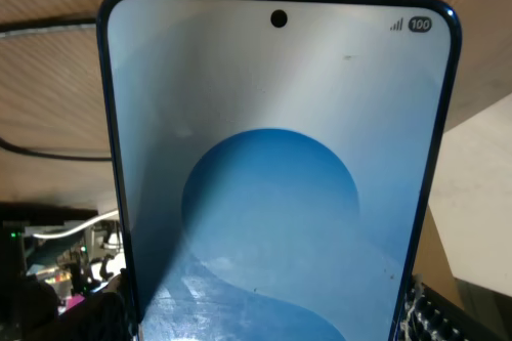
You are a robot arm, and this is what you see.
> Q: how far are the fingertips from the phone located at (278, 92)?
2.3 inches
